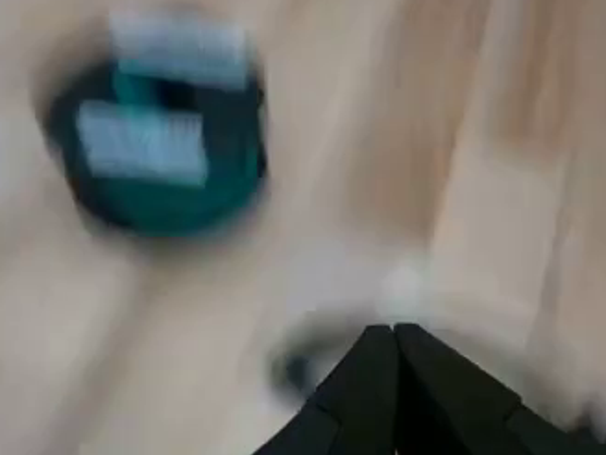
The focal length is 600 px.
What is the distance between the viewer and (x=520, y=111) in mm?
236

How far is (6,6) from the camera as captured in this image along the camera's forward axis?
259 mm

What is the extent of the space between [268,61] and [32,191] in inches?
4.07

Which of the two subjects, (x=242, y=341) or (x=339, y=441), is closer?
(x=339, y=441)

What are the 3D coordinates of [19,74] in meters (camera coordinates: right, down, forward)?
(-0.110, -0.059, 0.236)

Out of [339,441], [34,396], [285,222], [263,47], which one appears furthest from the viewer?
[263,47]

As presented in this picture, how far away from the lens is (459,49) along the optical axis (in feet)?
0.84

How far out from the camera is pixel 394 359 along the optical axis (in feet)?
0.28

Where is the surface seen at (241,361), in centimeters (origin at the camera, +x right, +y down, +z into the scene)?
(-1.8, 3.9, 17.3)

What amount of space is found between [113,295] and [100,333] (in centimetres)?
1.3

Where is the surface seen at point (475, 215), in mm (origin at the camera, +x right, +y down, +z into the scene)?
(60, -4, 206)

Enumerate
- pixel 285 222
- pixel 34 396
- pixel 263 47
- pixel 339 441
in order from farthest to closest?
pixel 263 47 → pixel 285 222 → pixel 34 396 → pixel 339 441

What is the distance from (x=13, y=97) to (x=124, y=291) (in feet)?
0.32

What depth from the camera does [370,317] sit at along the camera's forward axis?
183 mm

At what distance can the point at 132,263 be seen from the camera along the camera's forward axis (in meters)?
0.19

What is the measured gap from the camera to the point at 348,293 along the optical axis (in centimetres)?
18.7

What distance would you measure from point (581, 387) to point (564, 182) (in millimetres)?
79

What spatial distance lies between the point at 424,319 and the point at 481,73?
0.12 metres

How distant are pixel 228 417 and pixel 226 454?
0.01 metres

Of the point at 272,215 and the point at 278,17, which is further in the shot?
the point at 278,17

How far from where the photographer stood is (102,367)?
6.74 inches

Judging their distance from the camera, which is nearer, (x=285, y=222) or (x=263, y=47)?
(x=285, y=222)

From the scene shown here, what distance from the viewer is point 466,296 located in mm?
188
